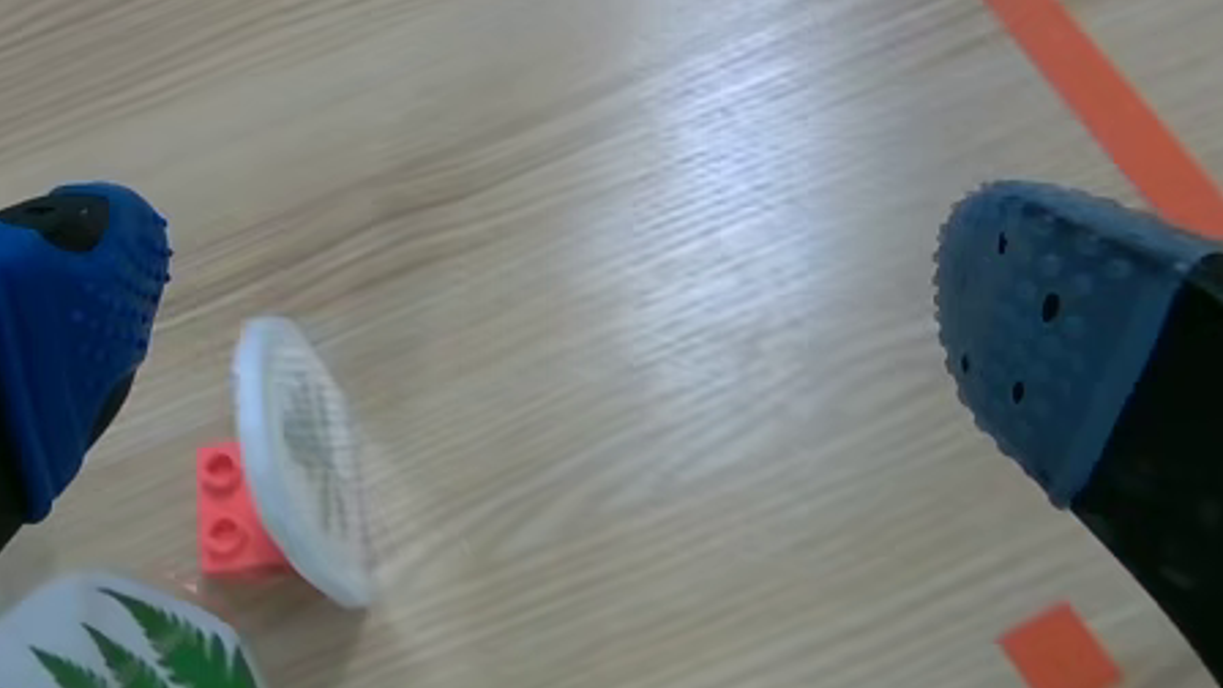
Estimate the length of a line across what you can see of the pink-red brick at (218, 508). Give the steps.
Physical size ~ 3.3 cm
Opposite edges: (196, 456), (249, 579)
Apparent size = sqrt((249 - 196)**2 + (579 - 456)**2) = 134 px
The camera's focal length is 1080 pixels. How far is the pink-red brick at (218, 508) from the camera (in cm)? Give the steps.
Distance = focal length * physical size / apparent size = 1080 * 3.3 / 134 = 26.6 cm
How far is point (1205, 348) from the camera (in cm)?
7.5
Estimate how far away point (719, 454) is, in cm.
27.8
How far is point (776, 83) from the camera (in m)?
0.329
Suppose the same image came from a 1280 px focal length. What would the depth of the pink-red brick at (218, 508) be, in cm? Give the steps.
Distance = focal length * physical size / apparent size = 1280 * 3.3 / 134 = 31.5 cm
